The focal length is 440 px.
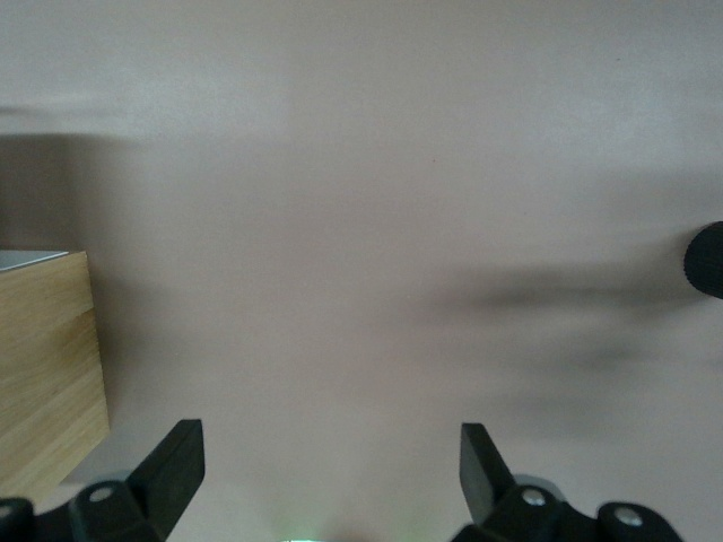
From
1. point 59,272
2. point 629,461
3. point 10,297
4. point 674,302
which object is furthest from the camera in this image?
point 629,461

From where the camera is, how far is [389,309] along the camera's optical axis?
537 mm

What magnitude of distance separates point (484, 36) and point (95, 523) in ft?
1.693

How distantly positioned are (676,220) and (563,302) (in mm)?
159

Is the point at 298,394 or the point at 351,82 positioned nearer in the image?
the point at 351,82

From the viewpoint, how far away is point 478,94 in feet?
1.569

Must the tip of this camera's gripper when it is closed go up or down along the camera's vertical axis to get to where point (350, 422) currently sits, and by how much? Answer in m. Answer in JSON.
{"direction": "down", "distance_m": 0.138}

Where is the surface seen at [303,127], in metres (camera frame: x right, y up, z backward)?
(-0.068, 0.163, -0.487)

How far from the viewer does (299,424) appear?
574mm

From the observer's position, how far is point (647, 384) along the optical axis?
0.559 meters

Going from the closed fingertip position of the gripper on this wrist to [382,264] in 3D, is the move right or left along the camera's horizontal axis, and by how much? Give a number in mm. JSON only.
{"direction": "right", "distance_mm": 32}

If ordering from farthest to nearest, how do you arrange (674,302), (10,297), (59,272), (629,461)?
(629,461), (674,302), (59,272), (10,297)

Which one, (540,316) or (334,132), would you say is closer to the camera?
(334,132)

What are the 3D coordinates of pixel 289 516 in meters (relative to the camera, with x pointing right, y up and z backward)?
(-0.105, -0.342, -0.608)

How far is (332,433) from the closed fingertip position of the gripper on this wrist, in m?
0.442

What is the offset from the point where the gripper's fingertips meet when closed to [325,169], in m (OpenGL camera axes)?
(-0.033, 0.177, -0.334)

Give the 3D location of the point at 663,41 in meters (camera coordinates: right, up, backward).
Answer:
(0.321, 0.249, -0.465)

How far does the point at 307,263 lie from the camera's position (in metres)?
0.524

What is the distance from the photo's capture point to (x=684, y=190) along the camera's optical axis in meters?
0.502

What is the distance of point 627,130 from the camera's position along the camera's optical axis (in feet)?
1.596

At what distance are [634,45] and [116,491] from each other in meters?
0.585

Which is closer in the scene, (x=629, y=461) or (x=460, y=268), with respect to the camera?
(x=460, y=268)

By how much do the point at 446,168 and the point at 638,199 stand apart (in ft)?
0.748

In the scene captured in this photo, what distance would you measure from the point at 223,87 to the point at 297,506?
0.547 m

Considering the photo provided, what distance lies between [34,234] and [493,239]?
545mm

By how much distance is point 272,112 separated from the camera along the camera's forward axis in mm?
483

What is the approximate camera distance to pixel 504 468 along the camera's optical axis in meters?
0.120
